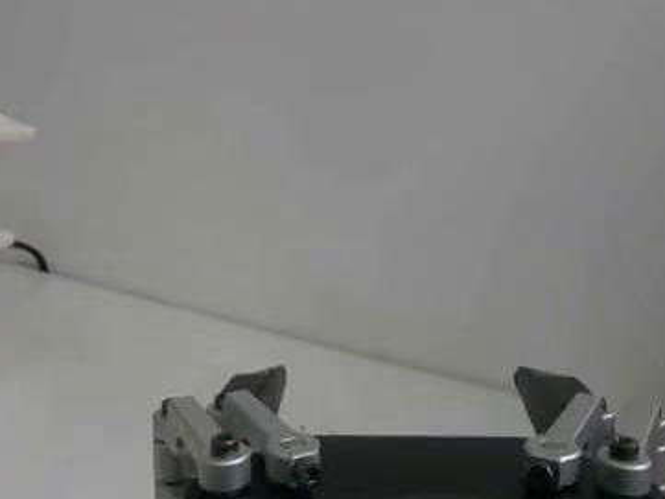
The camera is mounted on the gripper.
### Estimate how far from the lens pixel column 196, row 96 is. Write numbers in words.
Fifty-six centimetres

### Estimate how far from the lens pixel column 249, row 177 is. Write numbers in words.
Fifty-seven centimetres

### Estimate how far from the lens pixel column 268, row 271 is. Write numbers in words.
Fifty-nine centimetres

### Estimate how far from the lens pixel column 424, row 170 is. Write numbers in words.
Fifty-three centimetres

